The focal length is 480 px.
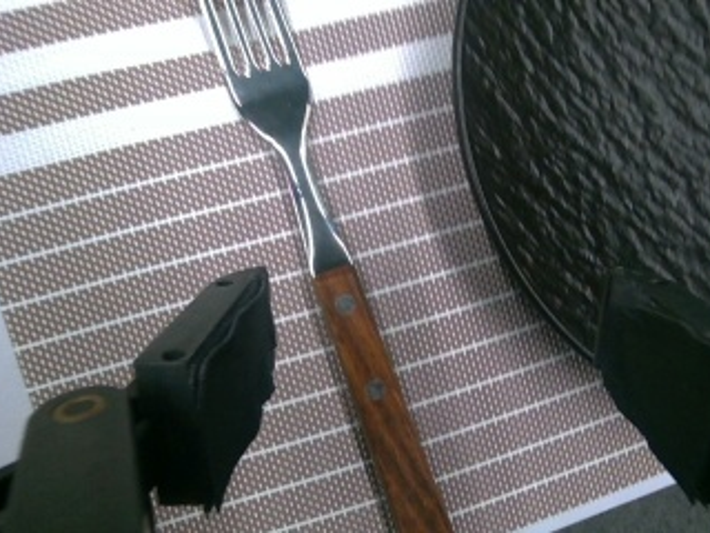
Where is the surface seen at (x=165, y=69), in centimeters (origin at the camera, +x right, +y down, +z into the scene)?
(-5.7, -6.0, 15.1)

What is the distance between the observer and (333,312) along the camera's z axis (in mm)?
147

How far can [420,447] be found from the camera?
0.15 m

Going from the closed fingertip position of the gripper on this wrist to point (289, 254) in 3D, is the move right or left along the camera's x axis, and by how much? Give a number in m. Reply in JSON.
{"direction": "left", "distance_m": 0.038}

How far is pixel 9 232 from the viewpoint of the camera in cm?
15.1

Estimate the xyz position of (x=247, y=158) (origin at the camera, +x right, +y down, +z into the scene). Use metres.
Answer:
(-0.033, -0.034, 0.153)

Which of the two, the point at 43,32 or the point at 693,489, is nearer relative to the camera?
the point at 693,489

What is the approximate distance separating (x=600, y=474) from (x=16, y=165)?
0.698ft

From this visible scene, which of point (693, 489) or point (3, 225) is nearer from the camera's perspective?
point (693, 489)

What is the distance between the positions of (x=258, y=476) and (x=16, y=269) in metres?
0.10

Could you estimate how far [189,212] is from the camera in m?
0.15

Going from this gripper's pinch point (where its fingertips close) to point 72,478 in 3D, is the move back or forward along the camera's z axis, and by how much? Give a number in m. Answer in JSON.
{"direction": "back", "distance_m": 0.056}

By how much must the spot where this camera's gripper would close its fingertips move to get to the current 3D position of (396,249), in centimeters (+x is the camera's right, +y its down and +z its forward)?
(-0.4, -1.2, 4.5)

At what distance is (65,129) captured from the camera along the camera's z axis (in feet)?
0.49

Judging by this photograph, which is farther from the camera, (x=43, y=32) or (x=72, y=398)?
(x=43, y=32)

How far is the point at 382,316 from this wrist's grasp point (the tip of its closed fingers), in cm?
4.8

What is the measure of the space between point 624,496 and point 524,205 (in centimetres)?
11.2

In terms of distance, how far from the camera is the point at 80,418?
0.07 m

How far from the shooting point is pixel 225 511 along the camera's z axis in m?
0.16

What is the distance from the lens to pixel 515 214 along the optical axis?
0.449ft

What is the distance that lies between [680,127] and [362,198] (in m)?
0.11

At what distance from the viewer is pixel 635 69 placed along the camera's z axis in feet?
0.48

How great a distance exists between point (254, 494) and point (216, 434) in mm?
98

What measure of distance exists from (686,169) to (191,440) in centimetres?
16.4

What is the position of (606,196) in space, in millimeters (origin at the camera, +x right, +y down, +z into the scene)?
(80, -22, 146)
